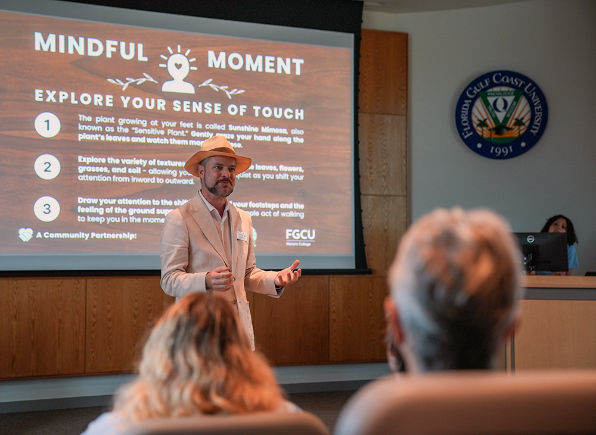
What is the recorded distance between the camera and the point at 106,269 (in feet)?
14.4

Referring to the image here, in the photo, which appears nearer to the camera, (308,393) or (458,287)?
(458,287)

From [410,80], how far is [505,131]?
3.39 feet

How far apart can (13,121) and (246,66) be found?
6.11 feet

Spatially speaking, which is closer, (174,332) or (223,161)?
(174,332)

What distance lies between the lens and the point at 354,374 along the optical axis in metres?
5.03

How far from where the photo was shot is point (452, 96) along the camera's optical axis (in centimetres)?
537

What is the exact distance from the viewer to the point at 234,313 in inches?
43.8

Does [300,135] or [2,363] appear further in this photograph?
[300,135]

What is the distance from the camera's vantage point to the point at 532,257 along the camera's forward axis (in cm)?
397

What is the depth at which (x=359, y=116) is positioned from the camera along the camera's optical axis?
5.10m

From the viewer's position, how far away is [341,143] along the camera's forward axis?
5.02m

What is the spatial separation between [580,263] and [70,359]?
14.9 ft

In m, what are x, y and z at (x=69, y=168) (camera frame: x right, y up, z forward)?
(-1.74, 0.38, 4.32)

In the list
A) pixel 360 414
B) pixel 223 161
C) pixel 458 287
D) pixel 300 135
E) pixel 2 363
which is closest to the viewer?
pixel 360 414

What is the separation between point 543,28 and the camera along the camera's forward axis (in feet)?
17.7

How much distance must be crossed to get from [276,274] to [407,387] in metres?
2.50

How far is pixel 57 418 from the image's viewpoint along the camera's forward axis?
4.03m

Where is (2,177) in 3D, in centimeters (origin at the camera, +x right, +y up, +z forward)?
(-218, 30, 418)

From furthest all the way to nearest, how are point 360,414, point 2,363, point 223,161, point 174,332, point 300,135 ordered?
point 300,135 → point 2,363 → point 223,161 → point 174,332 → point 360,414

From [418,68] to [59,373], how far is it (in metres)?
4.02

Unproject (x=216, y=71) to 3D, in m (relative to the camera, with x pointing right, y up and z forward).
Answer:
(-0.68, 1.22, 4.71)

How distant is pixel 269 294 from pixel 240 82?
227 cm
